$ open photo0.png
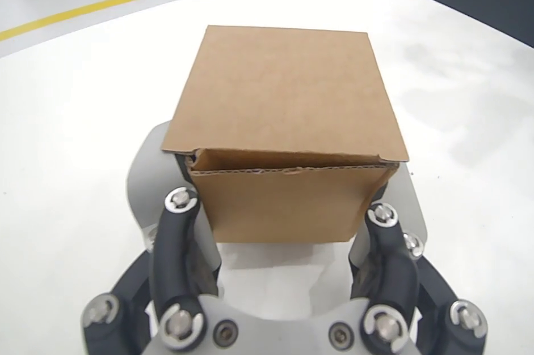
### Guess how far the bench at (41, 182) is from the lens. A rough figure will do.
Maybe 18 centimetres.

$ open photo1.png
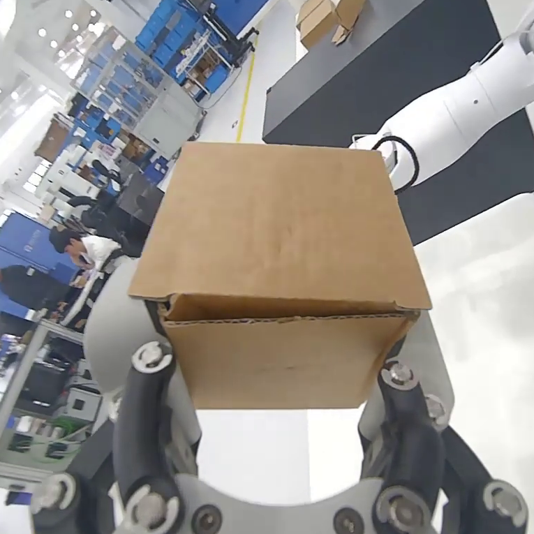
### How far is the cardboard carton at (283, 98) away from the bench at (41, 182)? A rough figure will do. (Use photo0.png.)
They're about 18 centimetres apart.

